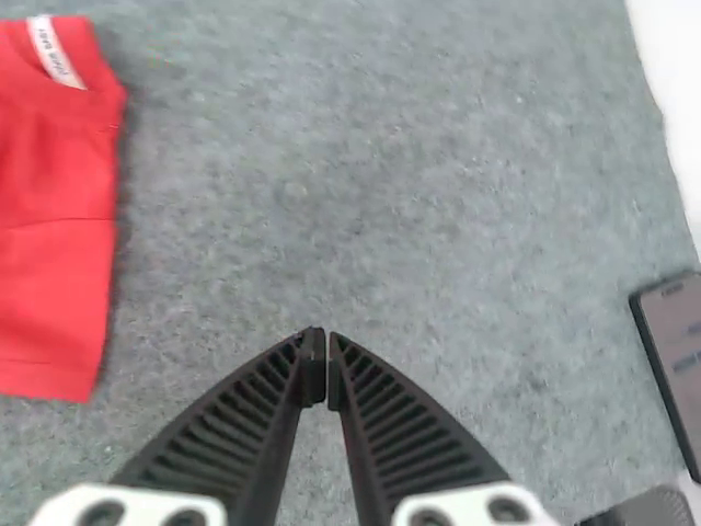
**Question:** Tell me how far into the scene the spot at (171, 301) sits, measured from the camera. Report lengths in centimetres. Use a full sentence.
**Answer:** The spot at (171, 301) is at a depth of 29.2 cm.

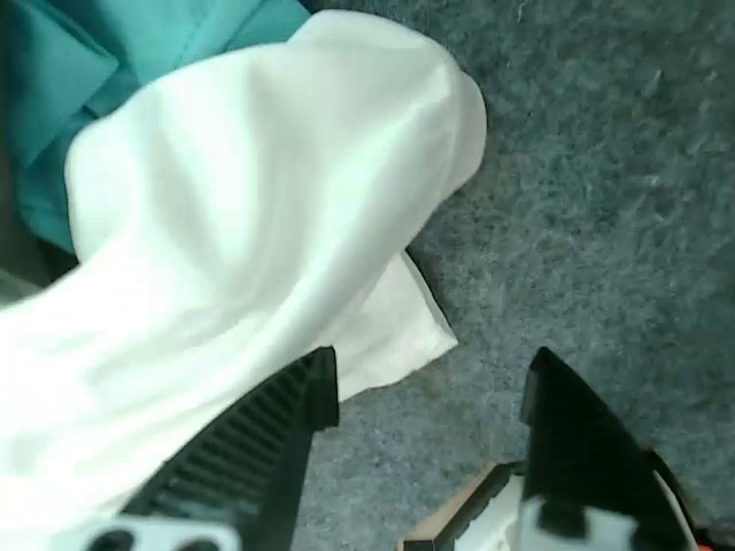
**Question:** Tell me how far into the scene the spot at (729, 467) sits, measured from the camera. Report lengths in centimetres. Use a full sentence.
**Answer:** The spot at (729, 467) is at a depth of 23.3 cm.

